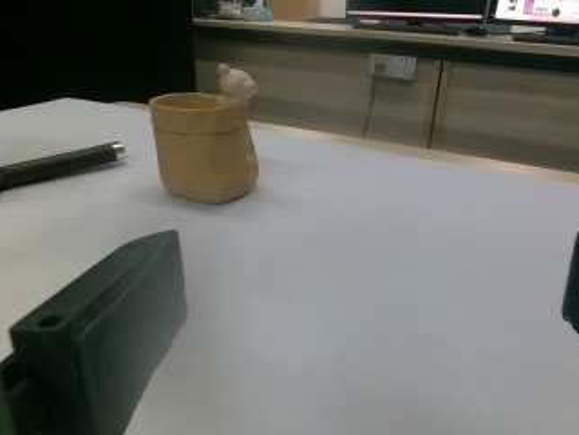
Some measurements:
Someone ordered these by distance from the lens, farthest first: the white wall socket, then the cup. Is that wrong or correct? correct
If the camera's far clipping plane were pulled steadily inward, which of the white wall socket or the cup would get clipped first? the white wall socket
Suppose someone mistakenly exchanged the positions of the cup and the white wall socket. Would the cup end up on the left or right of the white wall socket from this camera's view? right
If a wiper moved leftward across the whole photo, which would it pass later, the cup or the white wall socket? the cup
